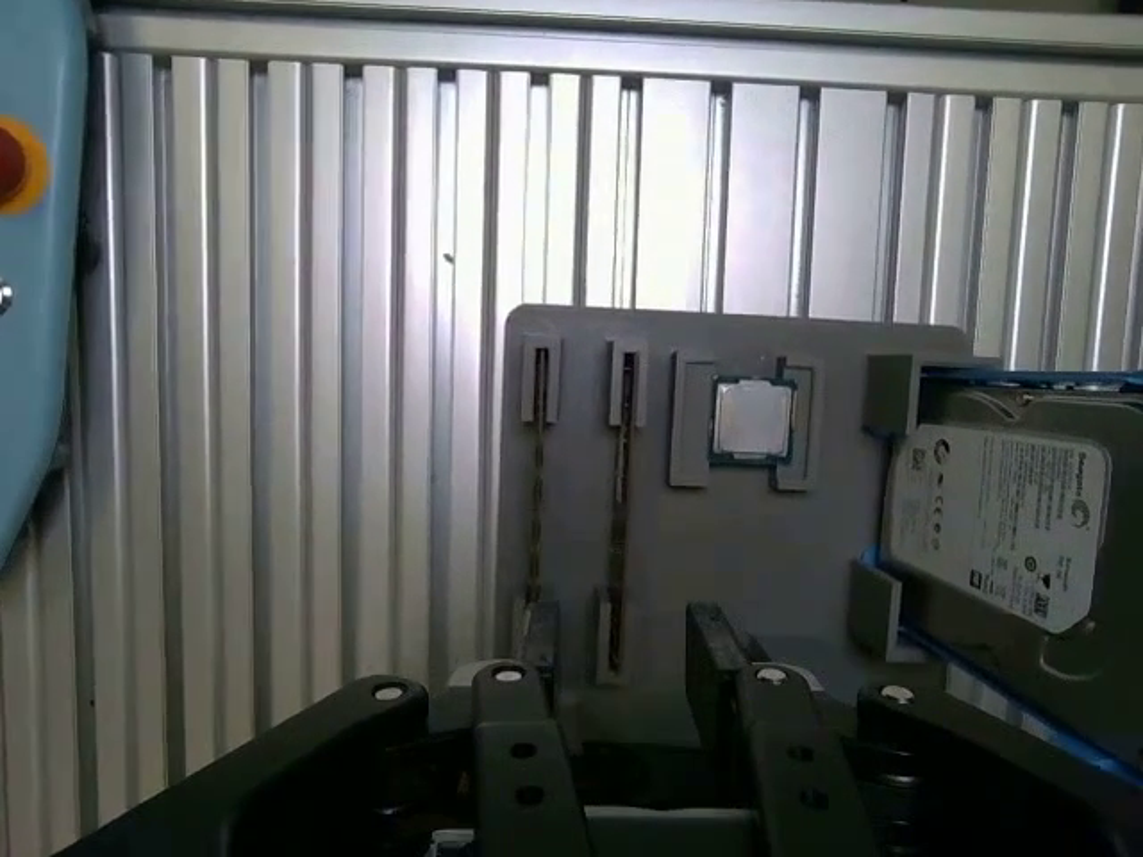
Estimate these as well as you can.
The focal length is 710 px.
Give the hard drive's coordinates in the camera frame, in mm, with axes x right, y down, z forward.
145, 20, 231
Give me the signed offset of the square silver processor from the camera along each of the axes x right, y down, z forward, in mm.
76, -13, 300
